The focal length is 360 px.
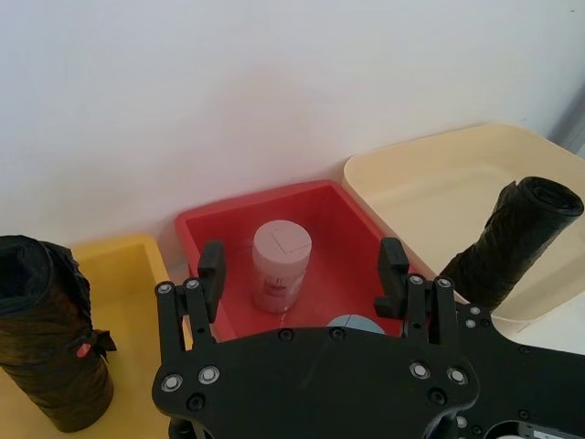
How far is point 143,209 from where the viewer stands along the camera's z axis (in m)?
0.318

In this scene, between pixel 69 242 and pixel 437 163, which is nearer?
pixel 69 242

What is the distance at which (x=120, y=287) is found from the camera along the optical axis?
1.062ft

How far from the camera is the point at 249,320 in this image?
340 millimetres

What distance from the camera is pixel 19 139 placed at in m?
0.234

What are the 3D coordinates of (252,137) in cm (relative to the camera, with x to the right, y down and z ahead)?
(-3.7, -7.9, 33.3)

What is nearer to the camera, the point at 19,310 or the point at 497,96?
the point at 19,310

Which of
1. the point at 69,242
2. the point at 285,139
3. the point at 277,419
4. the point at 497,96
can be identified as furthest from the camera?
the point at 497,96

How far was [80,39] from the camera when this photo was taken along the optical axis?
219 mm

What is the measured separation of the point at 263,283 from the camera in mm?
319

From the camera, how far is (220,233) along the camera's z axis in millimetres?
362

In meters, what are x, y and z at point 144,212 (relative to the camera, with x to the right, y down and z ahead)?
(-0.132, -0.010, 0.321)

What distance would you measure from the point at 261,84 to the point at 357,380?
0.871 feet

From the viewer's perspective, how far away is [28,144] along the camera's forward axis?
9.40 inches

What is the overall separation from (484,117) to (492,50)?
0.370 ft

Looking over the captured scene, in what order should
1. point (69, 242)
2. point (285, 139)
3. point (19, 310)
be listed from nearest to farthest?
point (19, 310)
point (69, 242)
point (285, 139)

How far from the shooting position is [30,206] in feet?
0.866

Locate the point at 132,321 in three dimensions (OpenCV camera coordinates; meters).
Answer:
(-0.144, 0.087, 0.321)

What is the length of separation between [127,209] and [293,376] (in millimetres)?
259

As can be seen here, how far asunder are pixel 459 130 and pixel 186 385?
516 mm

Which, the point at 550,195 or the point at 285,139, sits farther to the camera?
the point at 285,139

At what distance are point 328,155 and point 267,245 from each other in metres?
0.151
